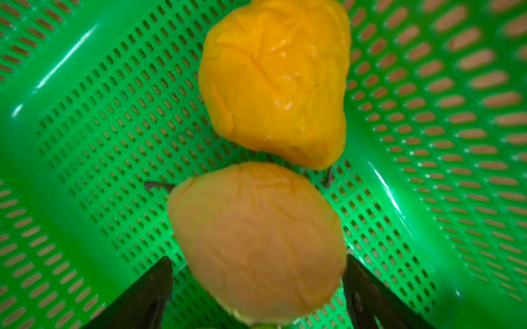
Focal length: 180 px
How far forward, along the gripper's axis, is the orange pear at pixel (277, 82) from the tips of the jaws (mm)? roughly 17 mm
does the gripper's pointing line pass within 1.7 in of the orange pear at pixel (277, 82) no
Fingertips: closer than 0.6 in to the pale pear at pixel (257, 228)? no
